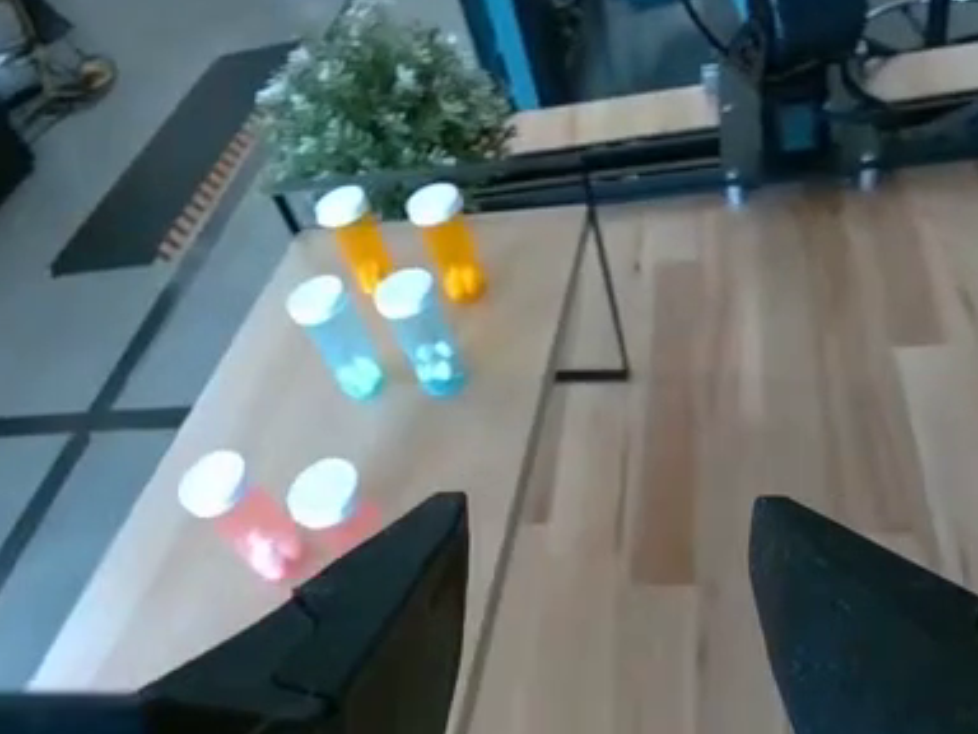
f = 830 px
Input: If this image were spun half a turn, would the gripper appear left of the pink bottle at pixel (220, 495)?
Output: Yes
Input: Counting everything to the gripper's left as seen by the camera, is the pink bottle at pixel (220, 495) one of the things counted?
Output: Yes
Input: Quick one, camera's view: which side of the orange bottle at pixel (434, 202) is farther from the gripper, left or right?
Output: Left
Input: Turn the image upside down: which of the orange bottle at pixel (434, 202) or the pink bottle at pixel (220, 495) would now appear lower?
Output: The orange bottle
